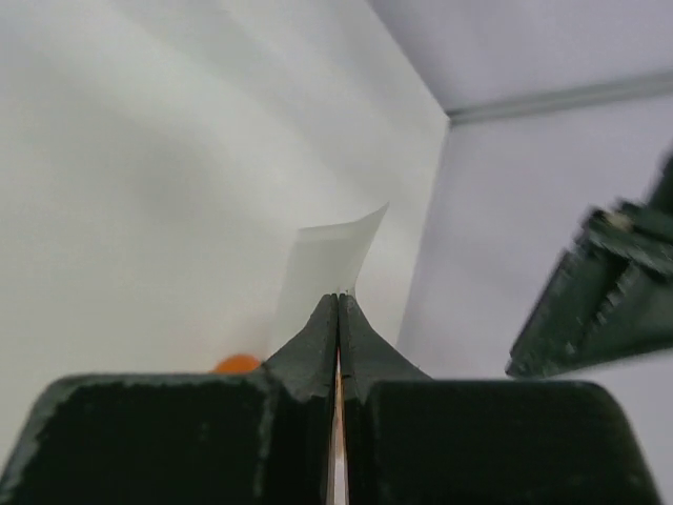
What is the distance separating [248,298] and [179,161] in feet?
0.594

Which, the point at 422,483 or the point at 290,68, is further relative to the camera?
the point at 290,68

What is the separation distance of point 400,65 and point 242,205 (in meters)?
0.441

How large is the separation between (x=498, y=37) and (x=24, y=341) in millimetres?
793

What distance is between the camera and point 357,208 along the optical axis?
67.0 cm

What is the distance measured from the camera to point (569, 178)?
0.731 meters

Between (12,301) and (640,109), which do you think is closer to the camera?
(12,301)

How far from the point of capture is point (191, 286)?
1.489 feet

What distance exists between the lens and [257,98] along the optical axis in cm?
50.8

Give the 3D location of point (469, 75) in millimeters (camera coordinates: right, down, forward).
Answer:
(254, -355, 809)

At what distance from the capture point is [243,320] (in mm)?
509

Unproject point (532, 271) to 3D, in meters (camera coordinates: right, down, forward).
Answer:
(0.331, 0.030, 0.708)

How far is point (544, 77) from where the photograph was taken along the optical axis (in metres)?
0.761

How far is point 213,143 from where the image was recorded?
1.530ft

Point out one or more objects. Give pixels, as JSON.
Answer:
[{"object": "thin white coffee filter", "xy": [331, 258]}]

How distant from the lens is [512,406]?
0.105 feet

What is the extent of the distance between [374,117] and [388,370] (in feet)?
2.194

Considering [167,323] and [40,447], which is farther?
[167,323]
